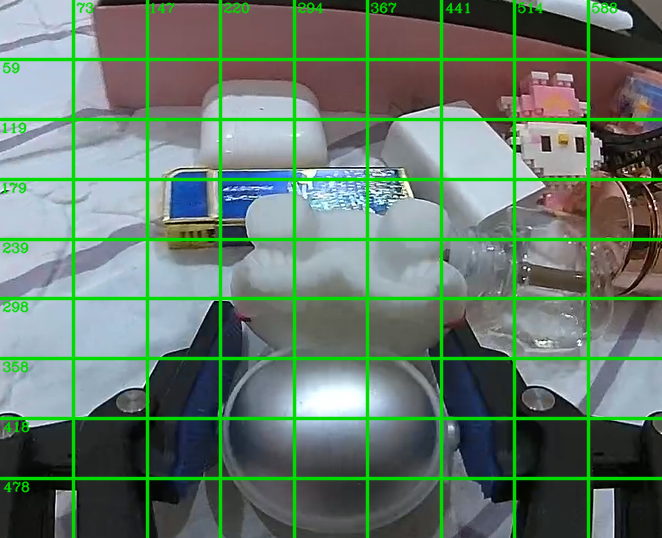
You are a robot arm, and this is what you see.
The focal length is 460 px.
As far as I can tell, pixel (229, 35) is 0.14 metres from the camera.
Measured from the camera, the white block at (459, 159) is 0.15 metres away.
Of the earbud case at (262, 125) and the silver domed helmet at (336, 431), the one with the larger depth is the earbud case.
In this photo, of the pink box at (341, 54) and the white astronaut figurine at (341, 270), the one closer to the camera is the white astronaut figurine.
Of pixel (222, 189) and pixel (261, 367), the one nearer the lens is pixel (261, 367).
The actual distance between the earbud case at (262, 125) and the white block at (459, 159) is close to 0.07 metres.
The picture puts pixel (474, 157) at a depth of 0.15 metres.
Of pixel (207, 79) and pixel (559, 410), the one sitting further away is pixel (207, 79).
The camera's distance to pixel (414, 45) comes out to 0.15 metres.
